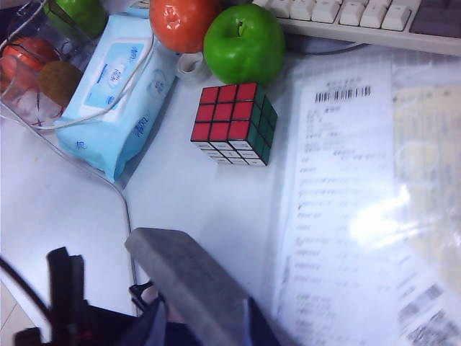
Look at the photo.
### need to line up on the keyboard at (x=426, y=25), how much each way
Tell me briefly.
Move the gripper 0.159m to the right and 0.044m up.

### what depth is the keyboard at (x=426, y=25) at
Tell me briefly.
Its depth is about 0.264m.

